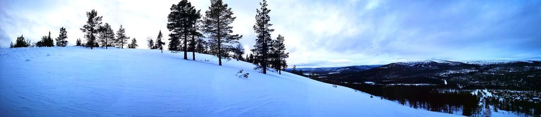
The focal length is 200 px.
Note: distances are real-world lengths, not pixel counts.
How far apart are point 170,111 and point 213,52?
2025 cm

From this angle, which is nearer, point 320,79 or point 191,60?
point 191,60

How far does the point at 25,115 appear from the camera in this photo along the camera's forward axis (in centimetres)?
513

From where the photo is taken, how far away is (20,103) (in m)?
5.89

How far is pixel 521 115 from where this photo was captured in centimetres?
7081

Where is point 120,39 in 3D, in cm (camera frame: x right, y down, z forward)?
(-4298, -548, 5809)

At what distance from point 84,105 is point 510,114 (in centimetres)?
10891

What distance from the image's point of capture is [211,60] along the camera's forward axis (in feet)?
113

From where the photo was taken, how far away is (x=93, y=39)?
44.5 meters

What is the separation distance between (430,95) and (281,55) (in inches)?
2921

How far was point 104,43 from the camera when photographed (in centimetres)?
5581

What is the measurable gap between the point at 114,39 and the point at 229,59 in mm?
48503

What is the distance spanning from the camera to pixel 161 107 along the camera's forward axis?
7.37 metres

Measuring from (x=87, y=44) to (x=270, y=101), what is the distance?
58.6m

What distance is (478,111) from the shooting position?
6347 centimetres

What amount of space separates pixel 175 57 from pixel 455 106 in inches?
3437

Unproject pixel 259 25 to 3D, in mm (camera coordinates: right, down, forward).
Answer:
(-1491, -4298, 26359)

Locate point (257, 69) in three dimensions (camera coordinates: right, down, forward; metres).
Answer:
(-2.04, 1.68, 32.22)

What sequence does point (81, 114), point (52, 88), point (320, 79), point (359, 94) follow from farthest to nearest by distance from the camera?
1. point (320, 79)
2. point (359, 94)
3. point (52, 88)
4. point (81, 114)

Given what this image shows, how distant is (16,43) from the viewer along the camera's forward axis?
46000mm

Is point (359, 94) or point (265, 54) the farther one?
point (265, 54)

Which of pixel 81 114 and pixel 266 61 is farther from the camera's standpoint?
pixel 266 61

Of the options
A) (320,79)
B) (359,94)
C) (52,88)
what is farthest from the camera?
(320,79)
